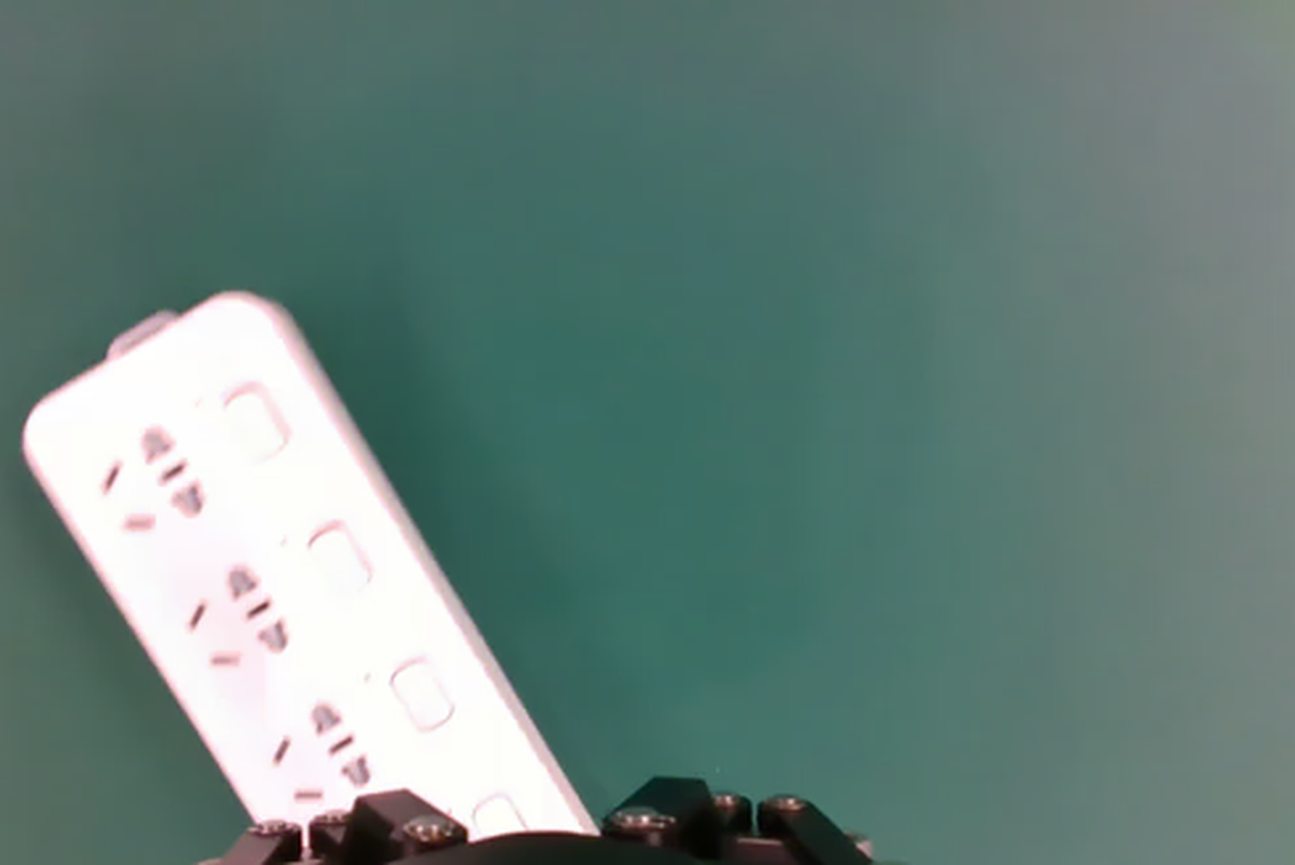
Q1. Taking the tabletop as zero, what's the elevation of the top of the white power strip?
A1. ~27 millimeters

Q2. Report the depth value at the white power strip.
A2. ~313 millimeters

